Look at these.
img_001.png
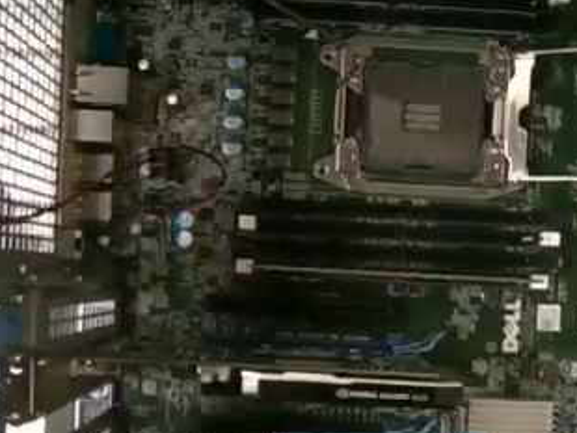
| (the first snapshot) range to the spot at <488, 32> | 367 mm |
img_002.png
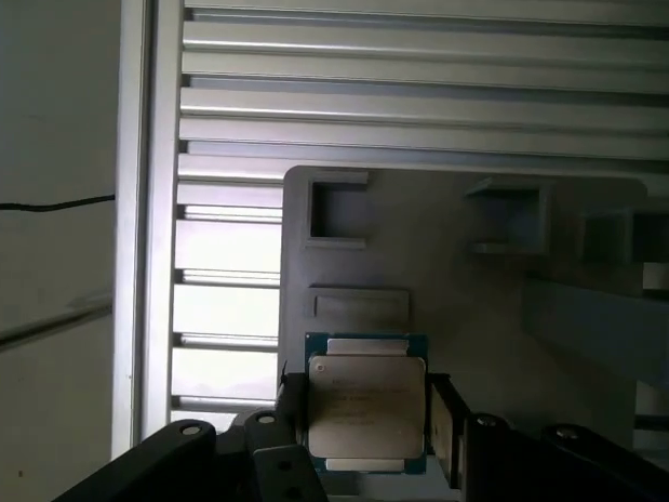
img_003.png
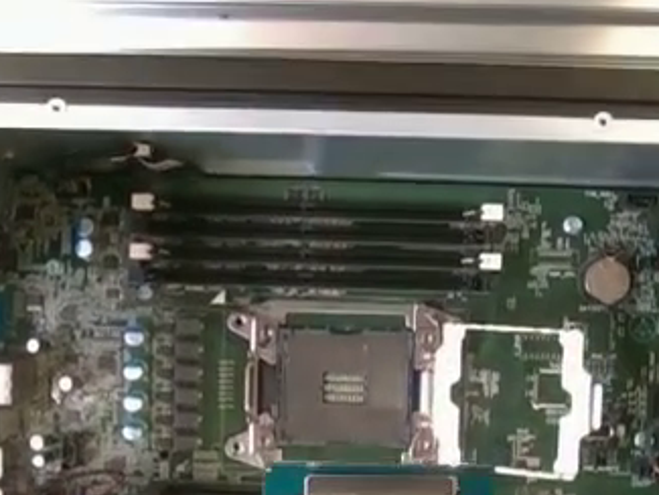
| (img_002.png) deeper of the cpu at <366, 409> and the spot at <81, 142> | The spot at <81, 142> |
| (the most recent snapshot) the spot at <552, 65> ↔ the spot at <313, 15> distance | 62 mm |
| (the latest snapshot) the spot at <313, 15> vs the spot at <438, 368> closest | The spot at <313, 15> |
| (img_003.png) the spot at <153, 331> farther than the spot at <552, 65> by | 142 mm |
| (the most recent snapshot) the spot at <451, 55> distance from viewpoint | 208 mm |
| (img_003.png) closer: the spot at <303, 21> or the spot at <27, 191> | The spot at <303, 21> |
